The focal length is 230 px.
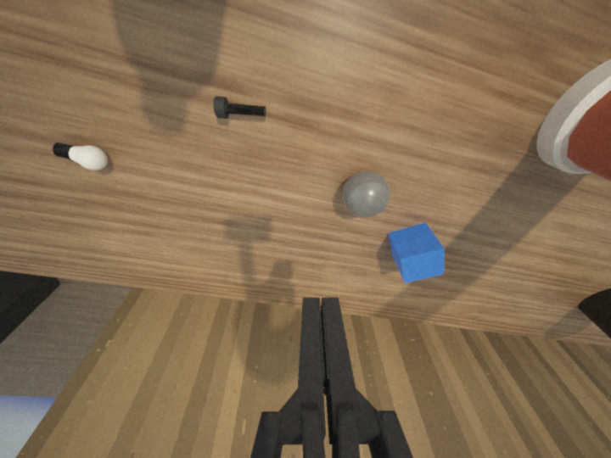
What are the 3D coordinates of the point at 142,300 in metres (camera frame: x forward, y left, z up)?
(0.646, 0.460, -0.203)

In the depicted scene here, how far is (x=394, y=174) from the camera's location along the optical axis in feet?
0.734

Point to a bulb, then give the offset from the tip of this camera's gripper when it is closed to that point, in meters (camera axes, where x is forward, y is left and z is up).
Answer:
[82, 155], offset (0.053, 0.190, 0.107)

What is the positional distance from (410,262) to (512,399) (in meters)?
0.847

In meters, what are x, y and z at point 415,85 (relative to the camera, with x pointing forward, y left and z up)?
(0.178, -0.085, 0.112)

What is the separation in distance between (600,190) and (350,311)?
32.3 cm

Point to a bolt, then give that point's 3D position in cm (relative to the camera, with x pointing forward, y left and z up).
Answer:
(232, 108), at (17.4, 5.6, 9.2)

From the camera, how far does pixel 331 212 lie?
0.250 m

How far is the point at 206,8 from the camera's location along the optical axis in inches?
5.83

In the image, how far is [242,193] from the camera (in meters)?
0.233

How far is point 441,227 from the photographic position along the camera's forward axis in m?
0.267

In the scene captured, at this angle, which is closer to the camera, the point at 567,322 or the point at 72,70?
the point at 72,70

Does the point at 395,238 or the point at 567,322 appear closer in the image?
the point at 395,238

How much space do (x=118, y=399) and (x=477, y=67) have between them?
0.771m

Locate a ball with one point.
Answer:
(366, 194)

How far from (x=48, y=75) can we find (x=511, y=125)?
0.369m

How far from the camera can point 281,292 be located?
33.7 cm

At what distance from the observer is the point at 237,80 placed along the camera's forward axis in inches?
6.80

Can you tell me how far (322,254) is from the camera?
291 mm

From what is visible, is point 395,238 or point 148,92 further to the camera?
point 395,238

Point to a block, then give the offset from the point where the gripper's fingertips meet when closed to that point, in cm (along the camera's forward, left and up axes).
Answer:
(417, 253), offset (10.2, -10.7, 2.2)
